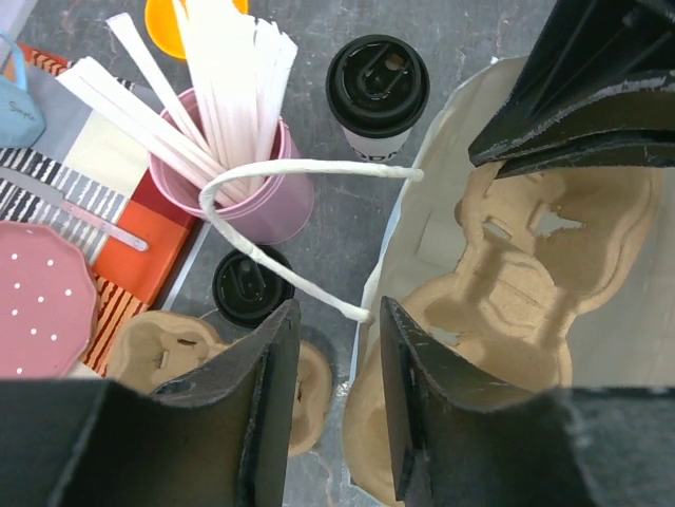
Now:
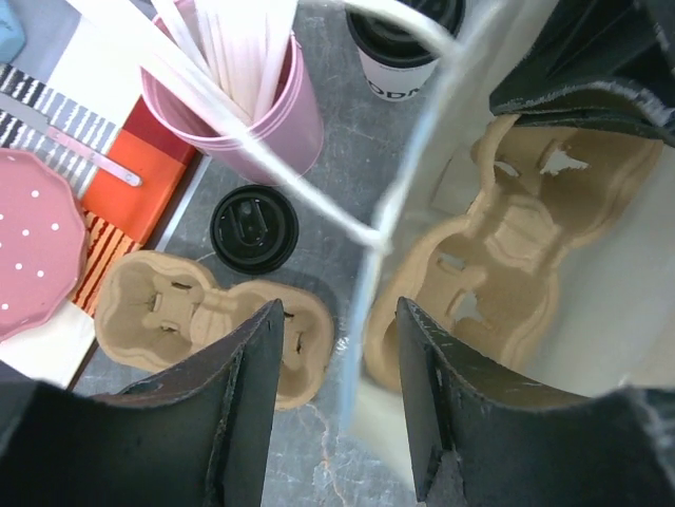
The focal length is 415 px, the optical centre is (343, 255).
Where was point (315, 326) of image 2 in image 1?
[314, 375]
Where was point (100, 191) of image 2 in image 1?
[110, 257]
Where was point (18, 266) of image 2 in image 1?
[33, 331]
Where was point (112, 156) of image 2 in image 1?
[121, 225]
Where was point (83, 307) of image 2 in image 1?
[94, 368]
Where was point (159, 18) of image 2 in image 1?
[166, 111]
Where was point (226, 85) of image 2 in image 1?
[224, 162]
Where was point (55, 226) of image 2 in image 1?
[68, 292]
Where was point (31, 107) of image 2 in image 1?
[48, 184]
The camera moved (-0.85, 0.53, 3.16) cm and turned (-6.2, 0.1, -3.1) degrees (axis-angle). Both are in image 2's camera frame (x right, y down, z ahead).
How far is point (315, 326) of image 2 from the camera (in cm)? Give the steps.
In image 1: (314, 375)
Lens distortion: small
With the camera's turn undone = (314, 375) rotated by (6.2, -0.1, 3.1) degrees = (309, 326)
Shift in x = 309 − 315 = -6 px, too small to triangulate
Depth by eye ≈ 36.8 cm
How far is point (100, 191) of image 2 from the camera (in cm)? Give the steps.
In image 1: (110, 257)
Lens distortion: small
With the camera's turn undone = (110, 257) rotated by (6.2, -0.1, 3.1) degrees = (109, 199)
Shift in x = 109 − 100 = 9 px, too small to triangulate
Depth by eye ≈ 42.8 cm
